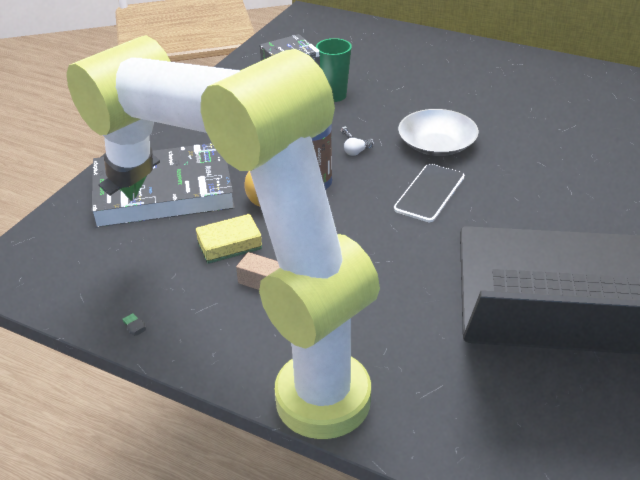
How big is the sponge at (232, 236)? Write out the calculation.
True size ≈ 9.1 cm
Edges: (200, 246), (258, 230)
Size in the image = √((258 − 200)² + (246 − 230)²) = 60 px
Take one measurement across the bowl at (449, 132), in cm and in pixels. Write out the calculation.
True size ≈ 13.8 cm
Edges: (399, 132), (477, 132)
Size in the image = 477 − 399 = 78 px
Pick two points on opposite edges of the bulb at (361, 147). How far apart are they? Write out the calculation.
True size ≈ 5.3 cm
Edges: (344, 147), (373, 147)
Size in the image = 373 − 344 = 29 px
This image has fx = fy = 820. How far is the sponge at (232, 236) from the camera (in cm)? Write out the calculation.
Distance from the camera = focal length × true size ÷ size in the image = 820 × 9.1 ÷ 60 = 124.4 cm
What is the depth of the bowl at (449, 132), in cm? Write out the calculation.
Distance from the camera = focal length × true size ÷ size in the image = 820 × 13.8 ÷ 78 = 145.1 cm
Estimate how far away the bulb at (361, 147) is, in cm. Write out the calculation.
Distance from the camera = focal length × true size ÷ size in the image = 820 × 5.3 ÷ 29 = 149.9 cm
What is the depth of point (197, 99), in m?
0.834
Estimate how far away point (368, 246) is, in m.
1.257
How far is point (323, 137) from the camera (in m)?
1.305
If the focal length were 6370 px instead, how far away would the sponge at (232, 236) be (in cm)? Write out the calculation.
Distance from the camera = focal length × true size ÷ size in the image = 6370 × 9.1 ÷ 60 = 966.1 cm
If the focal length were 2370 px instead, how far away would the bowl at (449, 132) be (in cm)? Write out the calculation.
Distance from the camera = focal length × true size ÷ size in the image = 2370 × 13.8 ÷ 78 = 419.3 cm
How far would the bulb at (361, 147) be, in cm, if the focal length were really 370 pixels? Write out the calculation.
Distance from the camera = focal length × true size ÷ size in the image = 370 × 5.3 ÷ 29 = 67.6 cm
